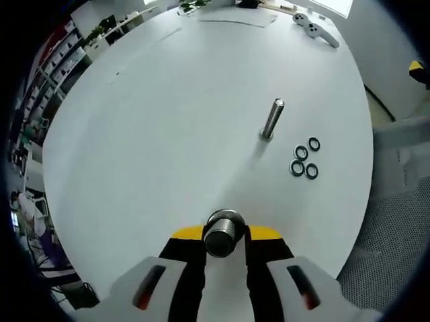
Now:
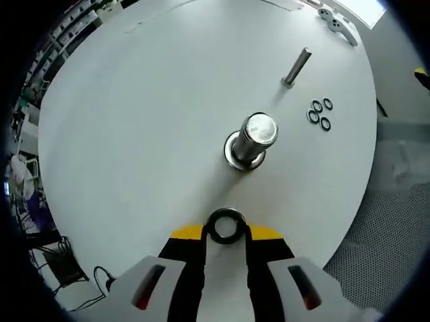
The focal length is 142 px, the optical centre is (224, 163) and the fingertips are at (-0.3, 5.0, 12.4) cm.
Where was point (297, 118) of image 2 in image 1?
[279, 175]
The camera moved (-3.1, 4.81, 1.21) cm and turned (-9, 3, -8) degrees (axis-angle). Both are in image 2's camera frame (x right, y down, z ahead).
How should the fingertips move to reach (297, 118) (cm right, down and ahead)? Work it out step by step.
Same point in image 1: (279, 175)
Lens distortion: too large to triangulate
Estimated depth ≈ 14.1 cm
Right of the camera ≈ 8.4 cm
Down from the camera ≈ -5.1 cm
Offset = (right, down, depth) − fingertips = (8.4, -5.1, 14.1) − (-0.3, 5.0, 12.4) = (8.7, -10.1, 1.7) cm
Would closing now pinch that exact spot? no
